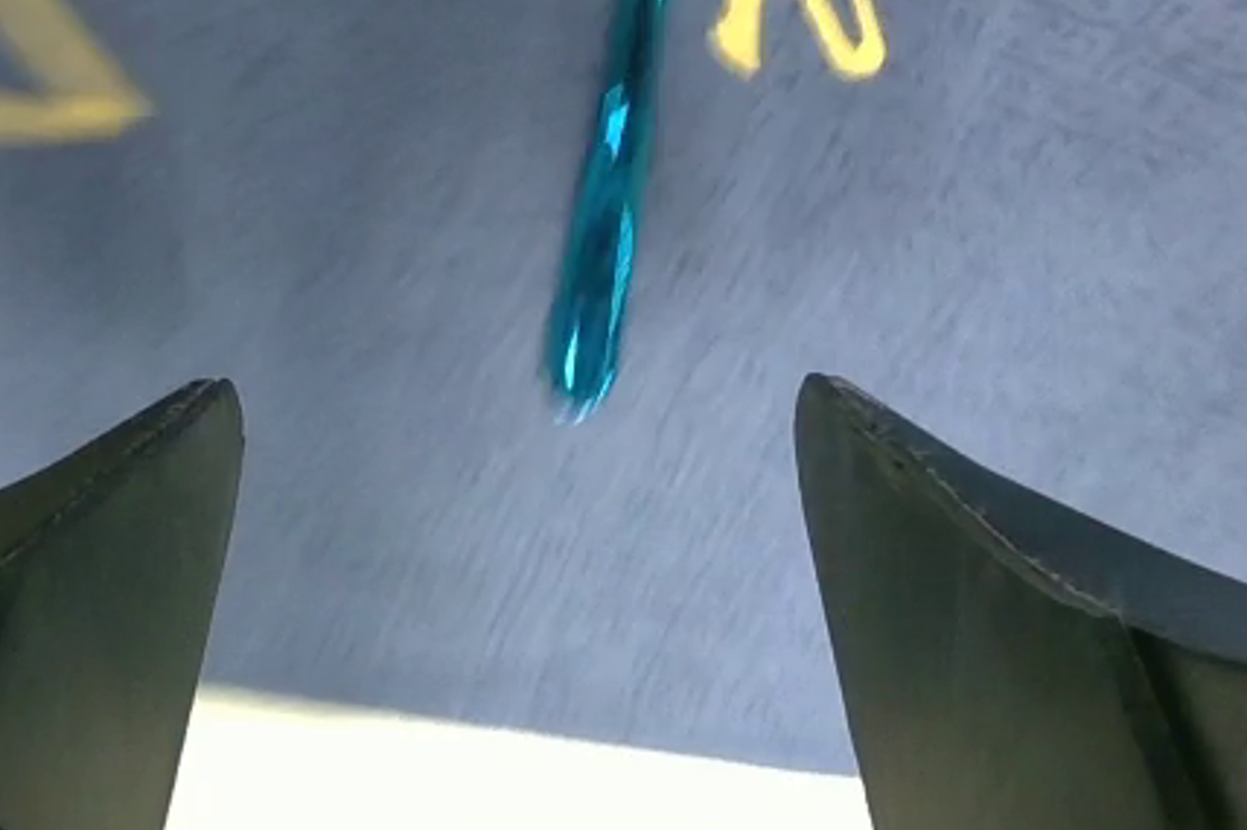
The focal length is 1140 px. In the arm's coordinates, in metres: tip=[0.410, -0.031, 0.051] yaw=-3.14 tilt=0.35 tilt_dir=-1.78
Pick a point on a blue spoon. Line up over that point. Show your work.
Blue spoon: at (598, 257)
Spot straight below the gripper: (503, 300)
Error right in the image ≈ 0.014 m
Error up in the image ≈ 0.006 m
Image right, in the arm's axes = (cos(yaw), sin(yaw)) = (cos(-3.14), sin(-3.14)) = (-1.000, -0.002)
Image up, in the arm's axes = (-sin(yaw), cos(yaw)) = (0.002, -1.000)
Move = error right × image right + error up × image up = 0.014 × (-1.000, -0.002) + 0.006 × (0.002, -1.000) = (-0.014, -0.006) m
New position = tip + move = (0.410, -0.031) + (-0.014, -0.006) = (0.396, -0.037) m
Distance to move = √((-0.014)² + (-0.006)²) = 0.015 m
Lined up to begin with (within 0.02 m)? 0.015 < 0.02, so yes
